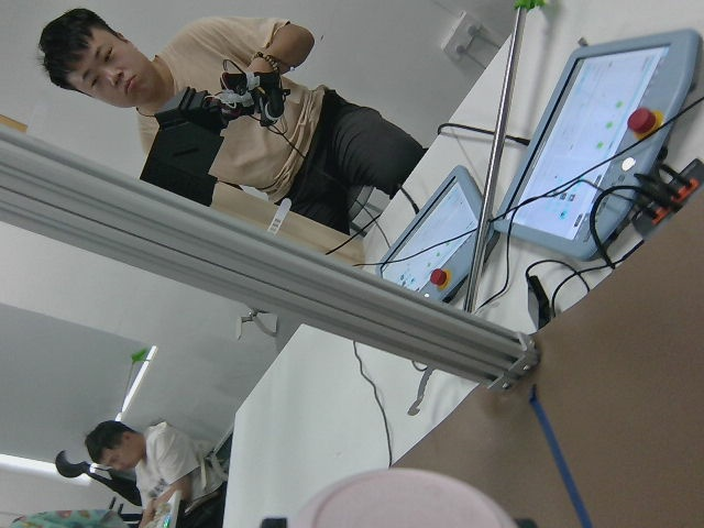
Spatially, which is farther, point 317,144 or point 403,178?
point 317,144

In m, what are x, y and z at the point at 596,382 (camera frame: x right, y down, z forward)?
(0.224, 0.111, 0.469)

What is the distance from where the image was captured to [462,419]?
1.983ft

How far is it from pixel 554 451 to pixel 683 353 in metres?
0.148

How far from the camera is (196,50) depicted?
1.426 meters

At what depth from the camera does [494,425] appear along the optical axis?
0.559m

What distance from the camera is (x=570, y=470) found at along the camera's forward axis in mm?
461

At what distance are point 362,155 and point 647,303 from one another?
40.23 inches

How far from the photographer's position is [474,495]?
0.532 feet

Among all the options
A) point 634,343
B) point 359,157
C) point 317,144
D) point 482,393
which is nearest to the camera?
point 634,343

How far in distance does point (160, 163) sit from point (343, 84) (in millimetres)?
1427

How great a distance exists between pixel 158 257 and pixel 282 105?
0.808 m

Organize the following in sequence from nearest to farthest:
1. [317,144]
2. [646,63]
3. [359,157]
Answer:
[646,63], [359,157], [317,144]

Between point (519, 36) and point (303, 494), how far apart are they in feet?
3.287

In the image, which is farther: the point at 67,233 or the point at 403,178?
the point at 403,178

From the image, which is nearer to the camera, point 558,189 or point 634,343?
point 634,343

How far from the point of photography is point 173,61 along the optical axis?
143.5 cm

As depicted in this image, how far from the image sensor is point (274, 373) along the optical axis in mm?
1552

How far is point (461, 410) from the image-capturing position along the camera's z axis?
2.004ft

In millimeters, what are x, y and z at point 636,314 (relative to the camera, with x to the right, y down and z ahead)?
(254, 46, 457)

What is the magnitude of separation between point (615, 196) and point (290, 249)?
0.409 meters

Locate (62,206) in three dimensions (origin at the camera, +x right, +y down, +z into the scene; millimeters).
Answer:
(-209, -40, 364)

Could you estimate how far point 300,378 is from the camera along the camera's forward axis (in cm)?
135.2
